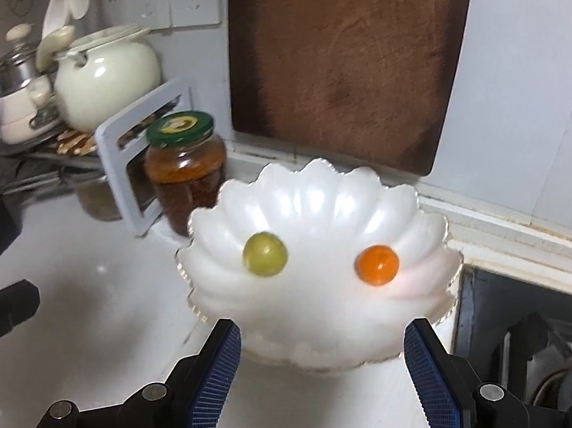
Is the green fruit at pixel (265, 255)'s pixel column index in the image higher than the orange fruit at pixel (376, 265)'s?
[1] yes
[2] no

[2]

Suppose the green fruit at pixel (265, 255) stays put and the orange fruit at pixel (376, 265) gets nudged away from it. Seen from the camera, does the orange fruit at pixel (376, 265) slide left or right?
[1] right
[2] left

[1]

